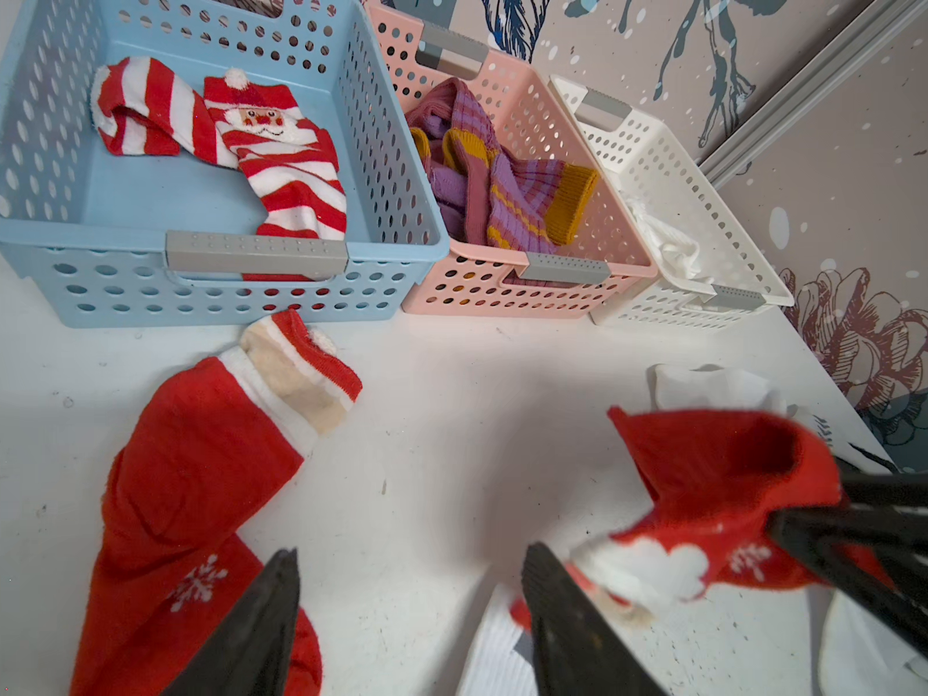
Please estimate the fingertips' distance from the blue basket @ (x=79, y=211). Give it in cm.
The fingertips are 27.6 cm from the blue basket @ (x=79, y=211).
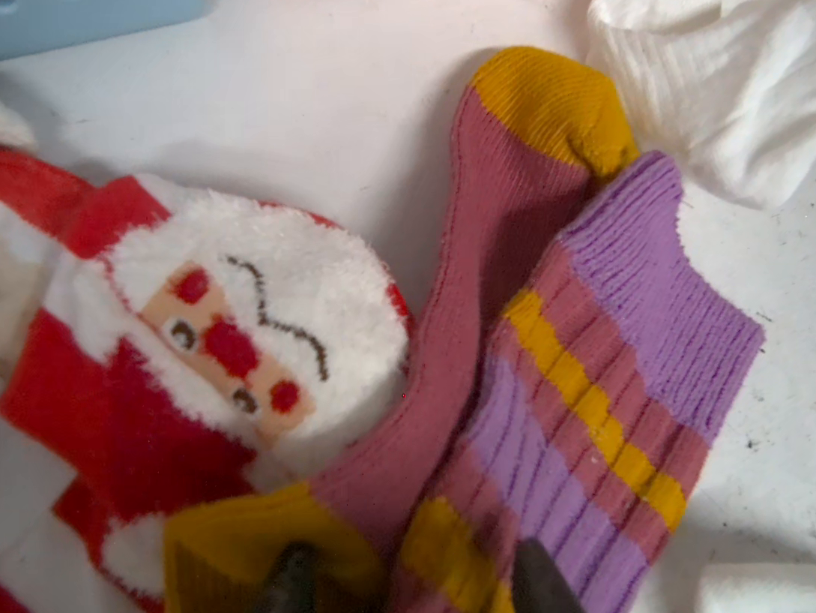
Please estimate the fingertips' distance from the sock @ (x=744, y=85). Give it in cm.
The fingertips are 14.0 cm from the sock @ (x=744, y=85).
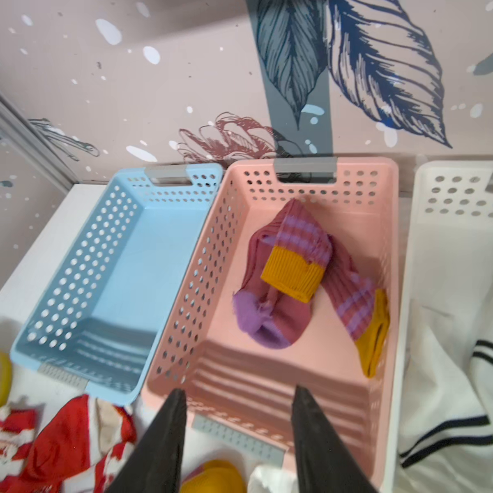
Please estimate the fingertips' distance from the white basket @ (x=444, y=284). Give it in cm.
The fingertips are 30.6 cm from the white basket @ (x=444, y=284).
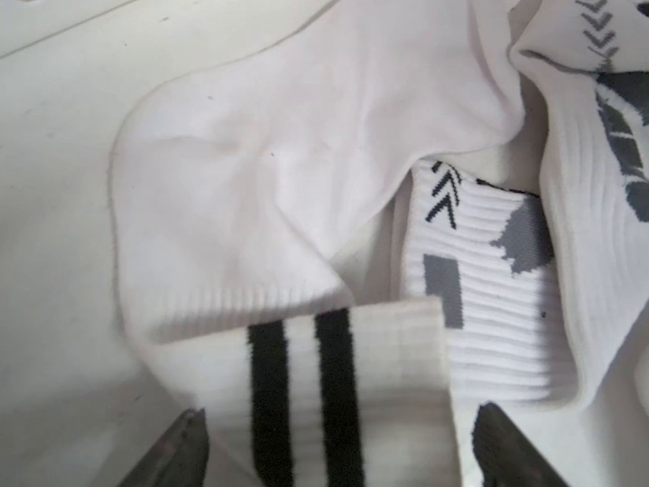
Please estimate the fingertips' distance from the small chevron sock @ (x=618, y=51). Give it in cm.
The fingertips are 17.7 cm from the small chevron sock @ (x=618, y=51).
